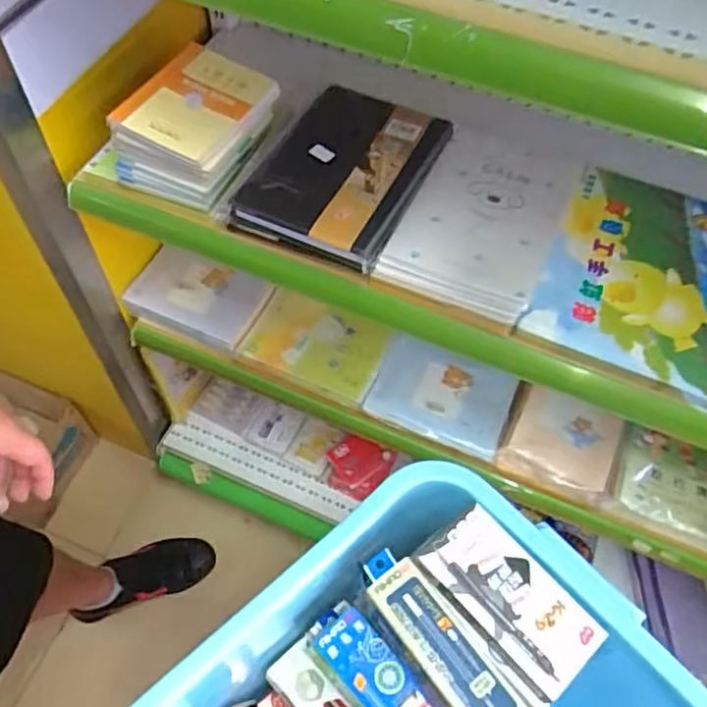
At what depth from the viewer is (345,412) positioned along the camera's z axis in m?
0.864

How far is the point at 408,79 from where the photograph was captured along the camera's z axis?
0.784 m

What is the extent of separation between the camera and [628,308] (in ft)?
2.000

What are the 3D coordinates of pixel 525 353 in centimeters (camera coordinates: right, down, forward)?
(15.9, 0.0, 60.2)

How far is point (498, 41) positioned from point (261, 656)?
1.832ft

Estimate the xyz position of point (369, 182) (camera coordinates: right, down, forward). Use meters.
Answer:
(0.015, -0.164, 0.623)

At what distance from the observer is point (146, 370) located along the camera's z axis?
1060mm

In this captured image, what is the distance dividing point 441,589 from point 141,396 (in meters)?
0.730

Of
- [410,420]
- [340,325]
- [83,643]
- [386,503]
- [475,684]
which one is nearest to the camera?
[475,684]

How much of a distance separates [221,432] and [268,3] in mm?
877

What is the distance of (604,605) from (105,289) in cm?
71.1

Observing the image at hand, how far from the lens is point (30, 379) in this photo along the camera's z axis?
1.232 meters

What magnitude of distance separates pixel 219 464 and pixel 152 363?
0.765 ft

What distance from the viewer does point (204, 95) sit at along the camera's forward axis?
2.105 ft

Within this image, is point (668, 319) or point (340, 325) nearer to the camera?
point (668, 319)

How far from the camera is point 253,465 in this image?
3.803ft

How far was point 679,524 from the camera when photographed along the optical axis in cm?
78.2

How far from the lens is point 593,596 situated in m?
0.532

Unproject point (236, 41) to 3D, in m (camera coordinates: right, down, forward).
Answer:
(-0.152, -0.404, 0.845)

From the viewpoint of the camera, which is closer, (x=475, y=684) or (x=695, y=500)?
(x=475, y=684)

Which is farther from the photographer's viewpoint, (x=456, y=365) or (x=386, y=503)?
(x=456, y=365)

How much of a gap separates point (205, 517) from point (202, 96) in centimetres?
86.6

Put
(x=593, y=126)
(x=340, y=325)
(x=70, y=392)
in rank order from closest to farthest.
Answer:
(x=593, y=126)
(x=340, y=325)
(x=70, y=392)
